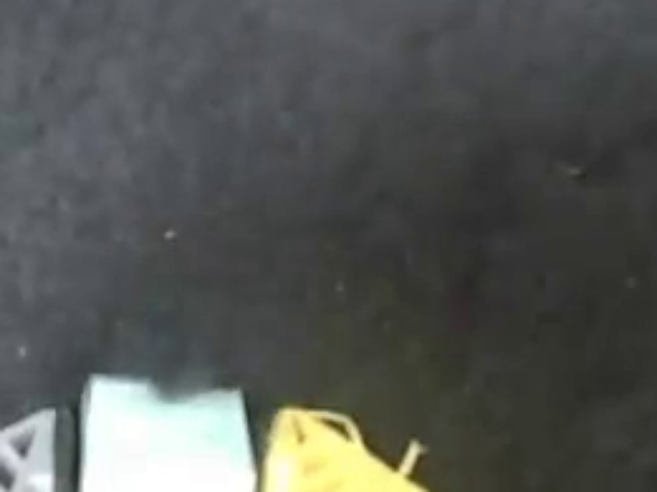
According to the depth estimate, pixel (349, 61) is 0.116m from the camera.
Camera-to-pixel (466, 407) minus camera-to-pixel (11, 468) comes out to 0.025m.
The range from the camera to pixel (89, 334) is 0.128m.
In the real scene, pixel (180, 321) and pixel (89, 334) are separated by 0.011m, point to point.
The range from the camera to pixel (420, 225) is 0.125m.
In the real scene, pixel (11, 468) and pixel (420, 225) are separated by 0.049m, point to point.
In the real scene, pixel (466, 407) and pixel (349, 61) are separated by 0.044m, point to point.
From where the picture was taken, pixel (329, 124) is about 0.119m away.
